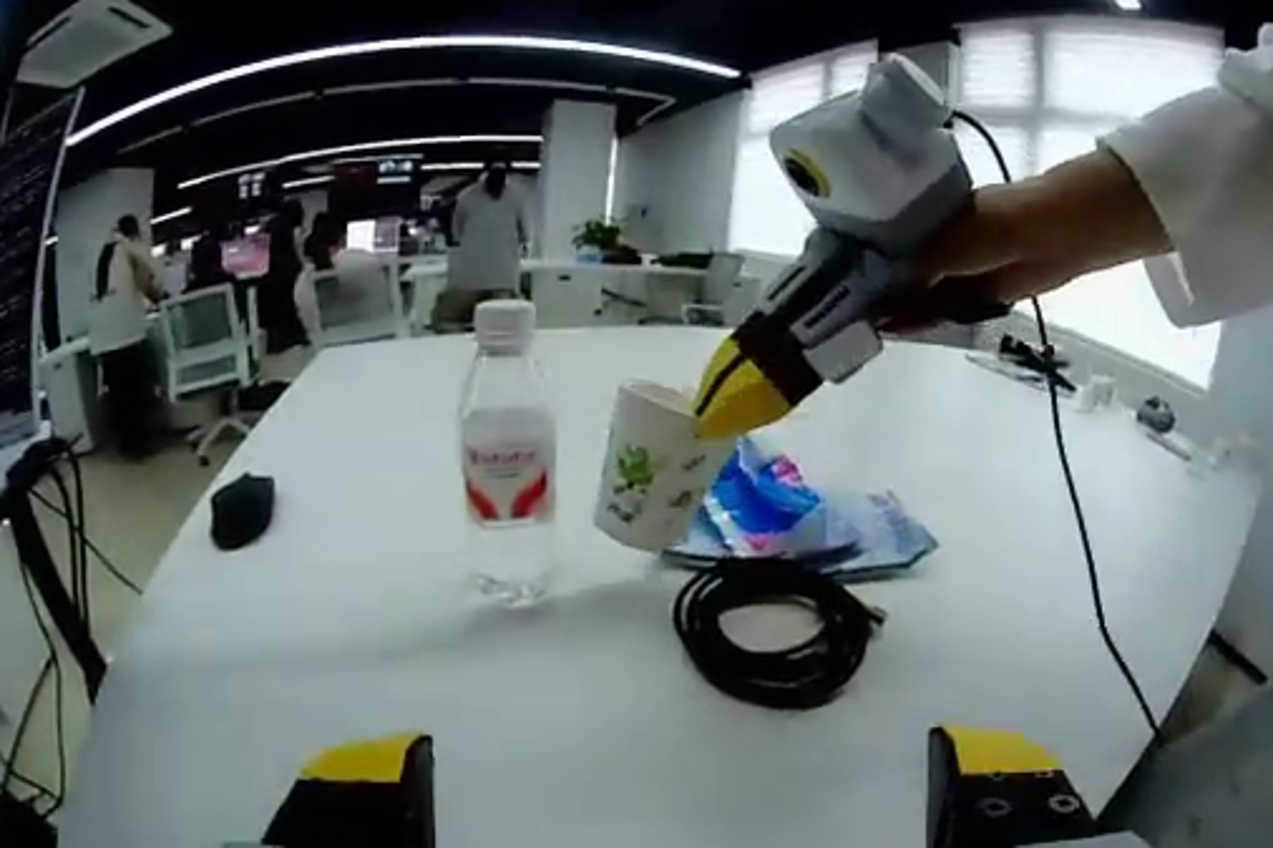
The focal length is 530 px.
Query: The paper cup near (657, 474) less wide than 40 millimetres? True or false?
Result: False
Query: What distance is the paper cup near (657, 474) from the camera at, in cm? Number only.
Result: 28.0
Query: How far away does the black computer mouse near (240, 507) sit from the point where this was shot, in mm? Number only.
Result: 320
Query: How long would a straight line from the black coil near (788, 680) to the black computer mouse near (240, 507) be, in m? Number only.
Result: 0.425
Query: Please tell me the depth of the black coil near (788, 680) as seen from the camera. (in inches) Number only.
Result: 10.7
